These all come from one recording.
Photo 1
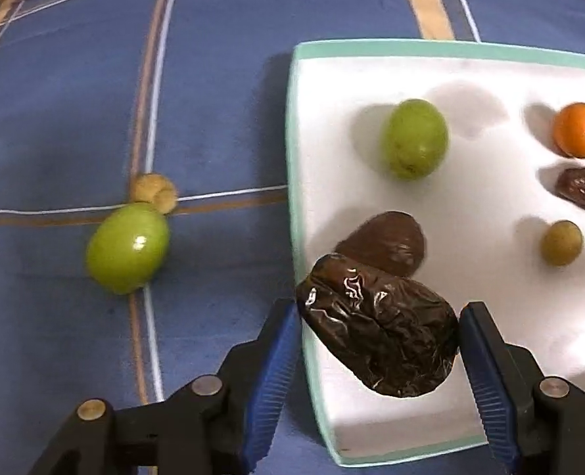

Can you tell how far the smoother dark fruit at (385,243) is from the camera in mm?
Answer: about 184 millimetres
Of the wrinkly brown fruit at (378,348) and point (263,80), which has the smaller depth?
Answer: the wrinkly brown fruit at (378,348)
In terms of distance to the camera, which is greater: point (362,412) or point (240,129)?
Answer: point (240,129)
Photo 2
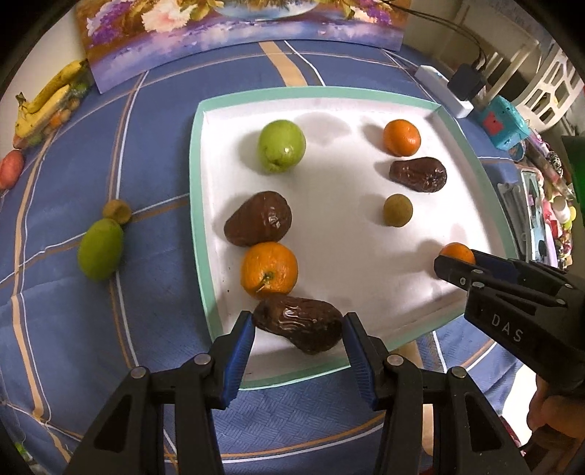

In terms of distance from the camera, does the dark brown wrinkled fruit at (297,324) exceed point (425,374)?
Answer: yes
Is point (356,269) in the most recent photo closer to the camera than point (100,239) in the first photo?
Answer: yes
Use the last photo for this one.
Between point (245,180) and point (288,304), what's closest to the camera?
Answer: point (288,304)
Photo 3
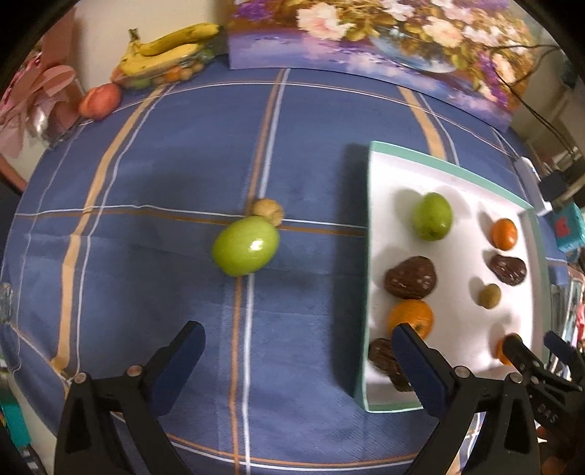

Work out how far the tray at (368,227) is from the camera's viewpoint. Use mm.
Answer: about 164 millimetres
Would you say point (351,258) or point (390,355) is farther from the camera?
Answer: point (351,258)
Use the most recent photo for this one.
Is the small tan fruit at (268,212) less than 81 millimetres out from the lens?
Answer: no
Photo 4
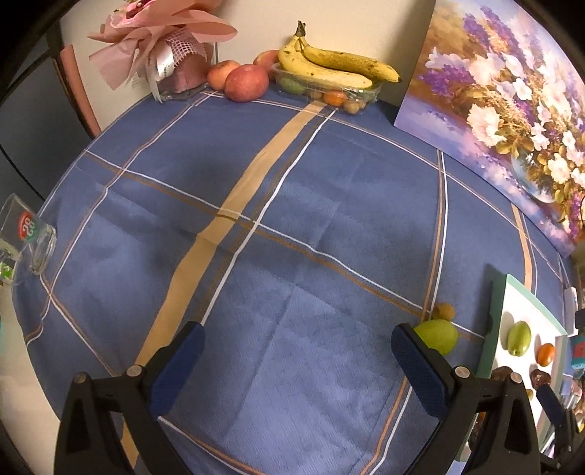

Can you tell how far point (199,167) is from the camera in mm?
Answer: about 244 millimetres
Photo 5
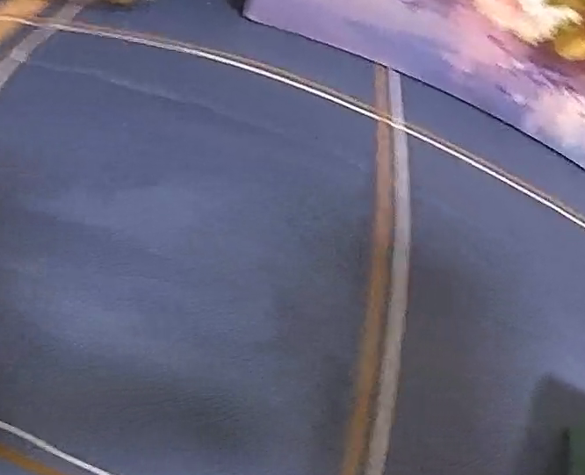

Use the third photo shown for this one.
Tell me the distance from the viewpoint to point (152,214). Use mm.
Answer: about 187 millimetres
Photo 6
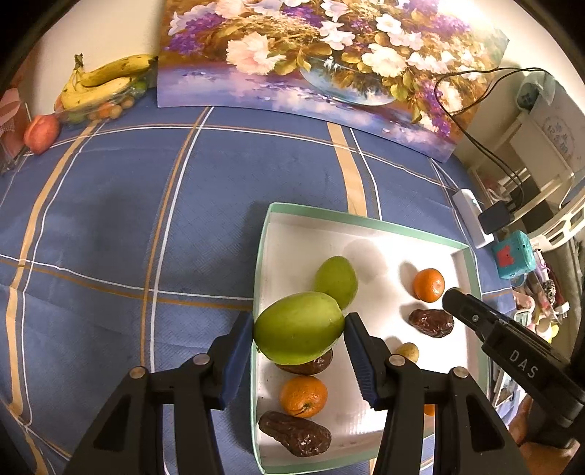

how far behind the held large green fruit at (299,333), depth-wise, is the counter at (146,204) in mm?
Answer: about 89 millimetres
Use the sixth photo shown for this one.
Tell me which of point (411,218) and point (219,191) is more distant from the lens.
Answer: point (411,218)
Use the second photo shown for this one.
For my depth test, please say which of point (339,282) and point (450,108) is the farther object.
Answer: point (450,108)
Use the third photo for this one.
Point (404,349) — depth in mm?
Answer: about 89 millimetres
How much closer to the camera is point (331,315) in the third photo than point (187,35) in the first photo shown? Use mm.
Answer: 100 millimetres
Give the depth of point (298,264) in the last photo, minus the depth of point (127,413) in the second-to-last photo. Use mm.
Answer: 53 millimetres
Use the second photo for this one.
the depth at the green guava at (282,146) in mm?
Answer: about 145 millimetres
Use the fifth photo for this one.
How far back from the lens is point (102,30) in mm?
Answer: about 286 millimetres
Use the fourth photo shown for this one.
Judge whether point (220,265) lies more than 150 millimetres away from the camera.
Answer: yes
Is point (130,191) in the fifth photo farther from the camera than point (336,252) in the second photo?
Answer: yes
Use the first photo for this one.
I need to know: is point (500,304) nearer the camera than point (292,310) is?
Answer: no
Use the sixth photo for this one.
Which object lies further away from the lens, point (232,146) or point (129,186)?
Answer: point (232,146)
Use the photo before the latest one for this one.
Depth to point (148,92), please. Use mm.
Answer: about 255 millimetres
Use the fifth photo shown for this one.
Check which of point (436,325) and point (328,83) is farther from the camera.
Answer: point (328,83)
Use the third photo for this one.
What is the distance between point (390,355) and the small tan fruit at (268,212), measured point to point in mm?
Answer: about 138 millimetres
